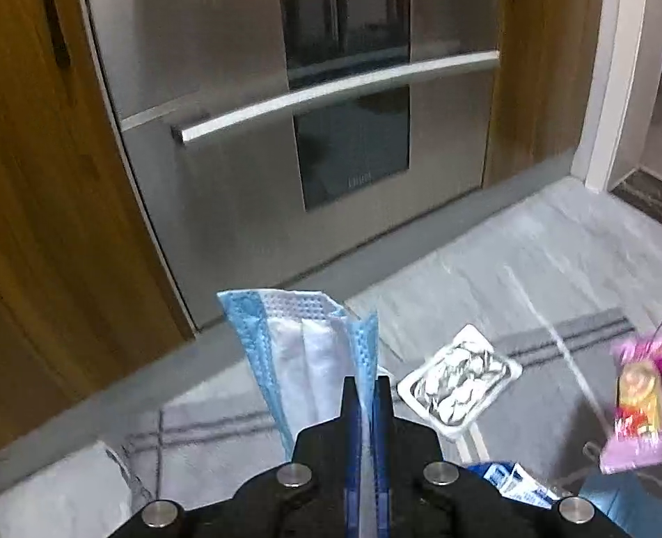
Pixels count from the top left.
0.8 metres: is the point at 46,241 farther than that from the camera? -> No.
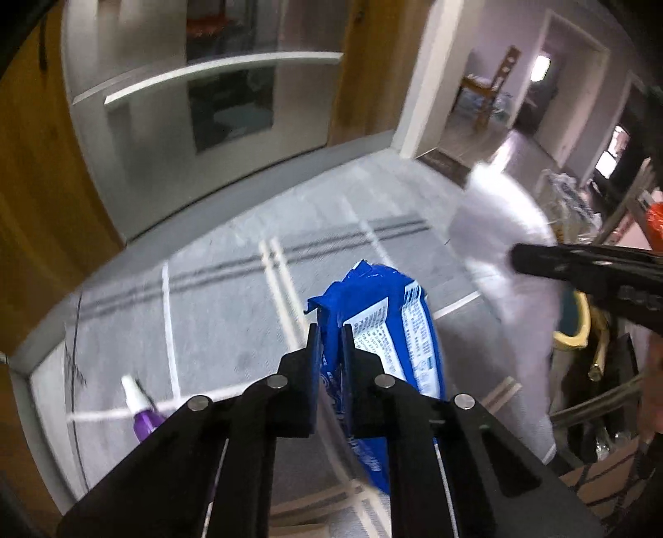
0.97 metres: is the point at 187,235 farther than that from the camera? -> No.
